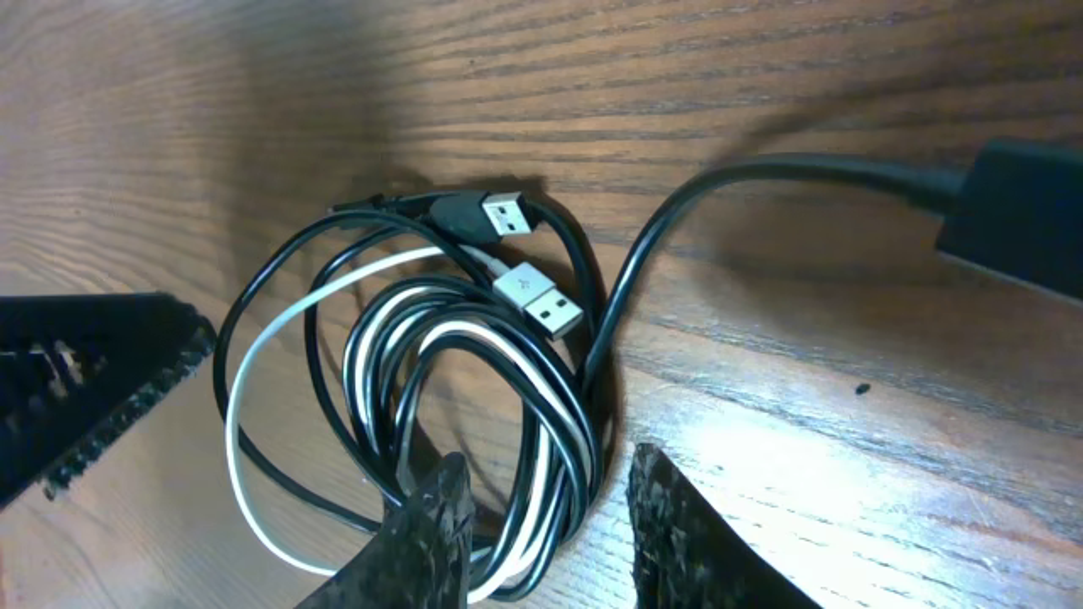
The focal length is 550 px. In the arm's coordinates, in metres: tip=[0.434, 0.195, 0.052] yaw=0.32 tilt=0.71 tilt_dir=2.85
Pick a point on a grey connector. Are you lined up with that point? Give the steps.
Grey connector: at (525, 286)
Spot straight below the gripper: (670, 427)
Error right in the picture: about -0.040 m
Error up in the picture: about 0.036 m
Picture right, in the arm's axes = (cos(yaw), sin(yaw)) = (cos(0.32), sin(0.32)) = (0.949, 0.315)
Picture up, in the arm's axes = (-sin(yaw), cos(yaw)) = (-0.315, 0.949)
Move = error right * picture right + error up * picture up = -0.040 * (0.949, 0.315) + 0.036 * (-0.315, 0.949) = (-0.049, 0.022) m
Goal = tip + move = (0.434, 0.195) + (-0.049, 0.022) = (0.385, 0.217) m
Length of the move = sqrt((-0.049)^2 + 0.022^2) = 0.054 m
Lined up (within 0.02 m)? 0.054 >= 0.02, so no
